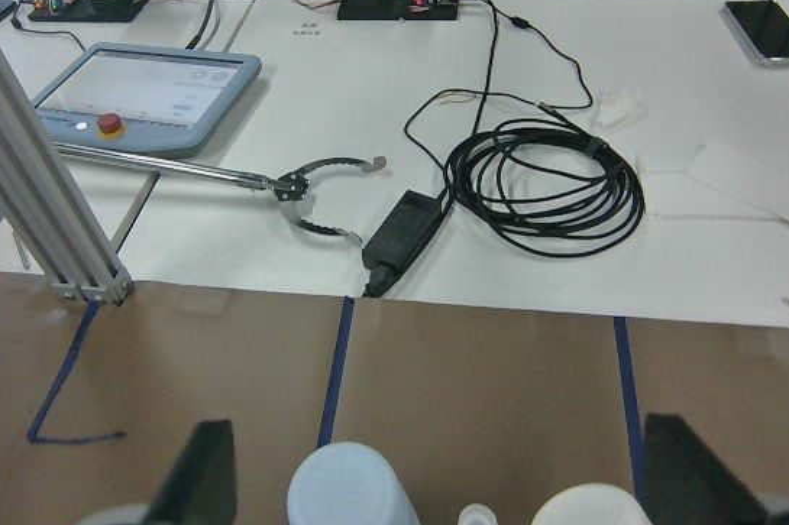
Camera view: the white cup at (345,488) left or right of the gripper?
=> left
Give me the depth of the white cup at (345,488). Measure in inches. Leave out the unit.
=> 13.3
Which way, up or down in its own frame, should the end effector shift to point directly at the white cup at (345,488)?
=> down
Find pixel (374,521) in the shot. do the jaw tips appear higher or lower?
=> higher
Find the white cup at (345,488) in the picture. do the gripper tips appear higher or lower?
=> higher
